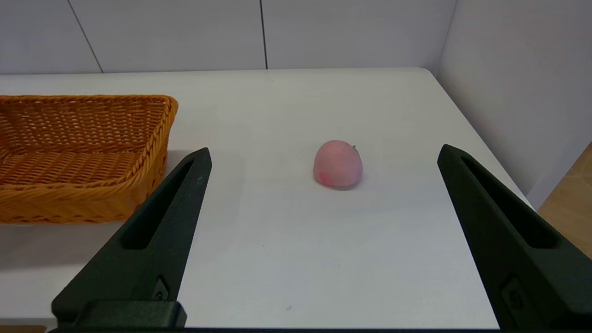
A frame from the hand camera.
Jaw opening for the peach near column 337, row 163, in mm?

65 millimeters wide.

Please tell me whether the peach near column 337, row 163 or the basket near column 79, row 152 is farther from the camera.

Looks like the basket.

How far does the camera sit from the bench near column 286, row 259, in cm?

Approximately 32.4 centimeters.

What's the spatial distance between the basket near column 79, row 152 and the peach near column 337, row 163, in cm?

approx 41.2 centimeters

